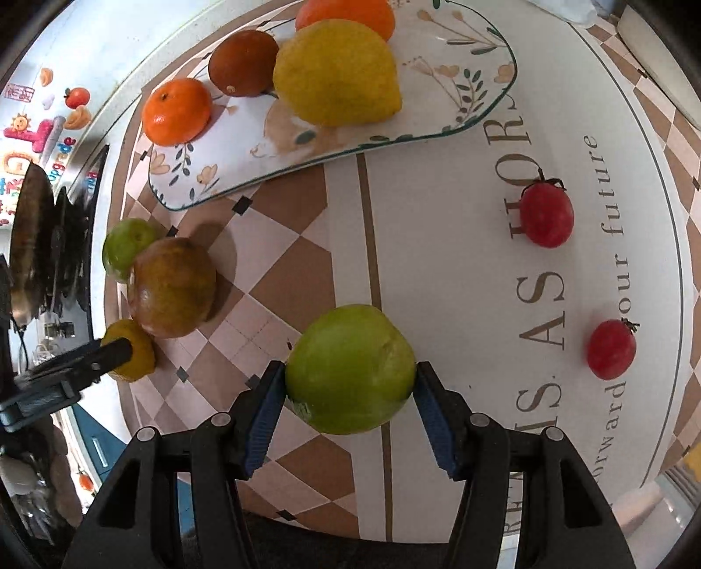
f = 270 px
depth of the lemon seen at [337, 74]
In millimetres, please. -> It's roughly 87 mm from the lens.
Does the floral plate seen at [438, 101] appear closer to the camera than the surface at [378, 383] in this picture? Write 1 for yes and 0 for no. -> 0
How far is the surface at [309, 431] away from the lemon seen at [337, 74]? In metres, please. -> Looks like 0.195 m.
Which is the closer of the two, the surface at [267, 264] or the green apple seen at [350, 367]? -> That's the green apple seen at [350, 367].
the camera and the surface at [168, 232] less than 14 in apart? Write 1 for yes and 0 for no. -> 1
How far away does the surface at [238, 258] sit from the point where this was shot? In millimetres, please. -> That's 170 mm.
